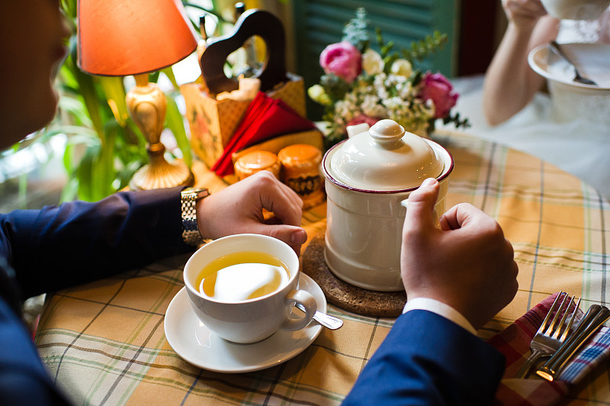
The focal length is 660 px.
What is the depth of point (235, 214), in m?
0.774
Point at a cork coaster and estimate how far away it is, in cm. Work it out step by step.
Position in the image: (346, 289)
Endpoints: (303, 256), (396, 317)
Size in the image = √((396 − 303)² + (317 − 256)²) = 111 px
Real size ≈ 11.8 cm
Distance = focal length × real size ÷ size in the image = 660 × 11.8 ÷ 111 = 70.2 cm
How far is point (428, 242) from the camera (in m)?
0.598
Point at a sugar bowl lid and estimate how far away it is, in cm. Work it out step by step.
Position in the image: (383, 159)
Endpoints: (325, 160), (439, 157)
Size in the image = √((439 − 325)² + (160 − 157)²) = 114 px
Real size ≈ 11.3 cm
Distance = focal length × real size ÷ size in the image = 660 × 11.3 ÷ 114 = 65.4 cm
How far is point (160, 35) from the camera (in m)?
0.878
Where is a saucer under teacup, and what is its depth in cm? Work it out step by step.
Position in the image: (234, 352)
Endpoints: (168, 340), (318, 334)
Size in the image = √((318 − 168)² + (340 − 334)²) = 150 px
Real size ≈ 14.4 cm
Distance = focal length × real size ÷ size in the image = 660 × 14.4 ÷ 150 = 63.4 cm
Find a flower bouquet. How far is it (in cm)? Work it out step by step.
Position in the image: (382, 85)
Endpoints: (324, 74), (457, 98)
Size in the image = √((457 − 324)² + (98 − 74)²) = 135 px
Real size ≈ 21.0 cm
Distance = focal length × real size ÷ size in the image = 660 × 21.0 ÷ 135 = 102.7 cm
